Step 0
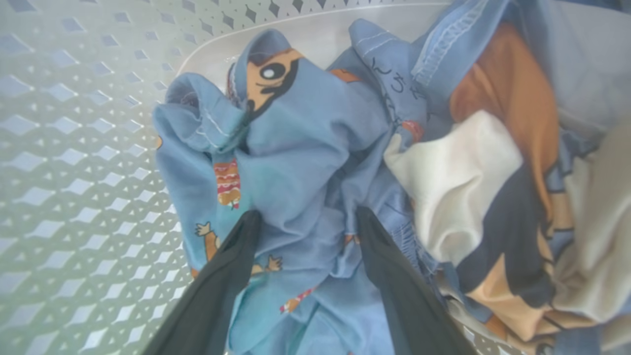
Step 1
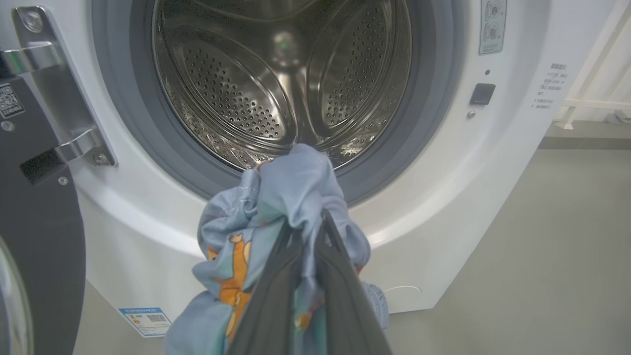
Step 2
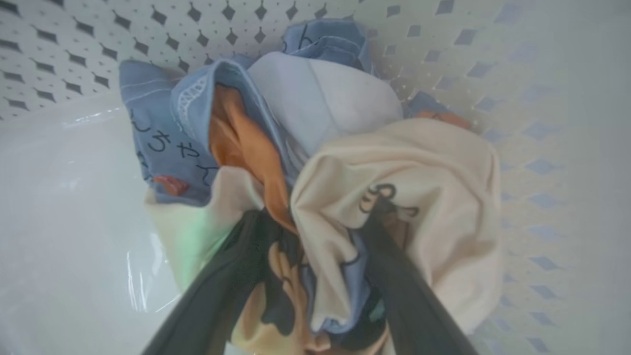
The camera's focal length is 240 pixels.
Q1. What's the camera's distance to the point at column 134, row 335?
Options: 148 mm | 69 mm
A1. 148 mm

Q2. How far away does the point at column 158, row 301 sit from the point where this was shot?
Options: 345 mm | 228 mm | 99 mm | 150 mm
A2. 150 mm

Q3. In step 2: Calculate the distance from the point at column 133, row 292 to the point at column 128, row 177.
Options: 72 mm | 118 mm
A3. 72 mm

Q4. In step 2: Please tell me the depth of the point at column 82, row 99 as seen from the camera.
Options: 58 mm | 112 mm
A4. 112 mm

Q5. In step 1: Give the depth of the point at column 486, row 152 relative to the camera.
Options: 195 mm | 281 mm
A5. 281 mm

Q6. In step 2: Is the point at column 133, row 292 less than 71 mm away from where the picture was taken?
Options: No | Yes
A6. No

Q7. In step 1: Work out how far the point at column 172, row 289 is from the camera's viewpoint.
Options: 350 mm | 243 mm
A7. 350 mm

